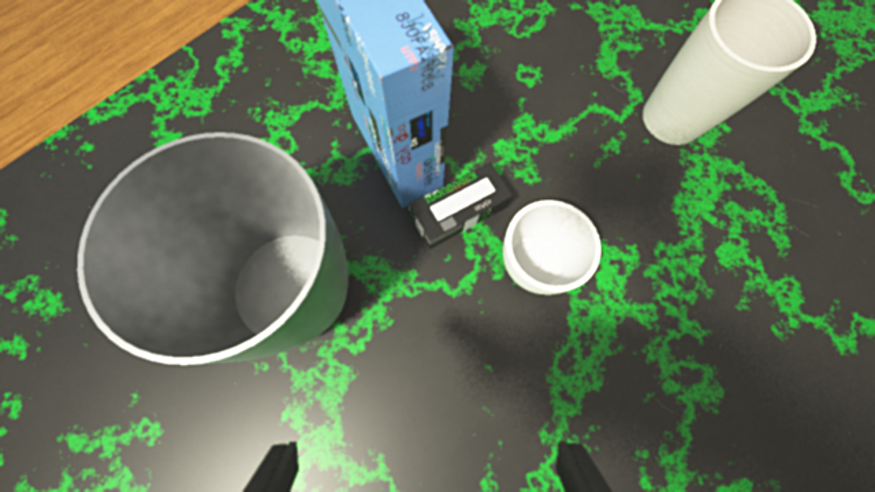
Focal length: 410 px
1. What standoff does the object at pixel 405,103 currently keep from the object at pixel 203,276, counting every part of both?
4.4 cm
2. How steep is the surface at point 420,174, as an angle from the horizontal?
90 degrees
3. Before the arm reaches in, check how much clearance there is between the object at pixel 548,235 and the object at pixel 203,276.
9.4 cm
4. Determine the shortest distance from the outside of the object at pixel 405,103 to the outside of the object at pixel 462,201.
0.6 cm
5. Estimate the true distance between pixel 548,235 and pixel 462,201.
6.5 cm
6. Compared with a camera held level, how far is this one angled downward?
74 degrees
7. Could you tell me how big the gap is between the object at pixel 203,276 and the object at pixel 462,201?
5.2 cm
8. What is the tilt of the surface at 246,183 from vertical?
4 degrees
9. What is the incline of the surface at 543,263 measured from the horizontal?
0 degrees
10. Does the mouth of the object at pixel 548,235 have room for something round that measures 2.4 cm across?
yes
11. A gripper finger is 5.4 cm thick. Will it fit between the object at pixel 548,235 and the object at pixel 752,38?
yes
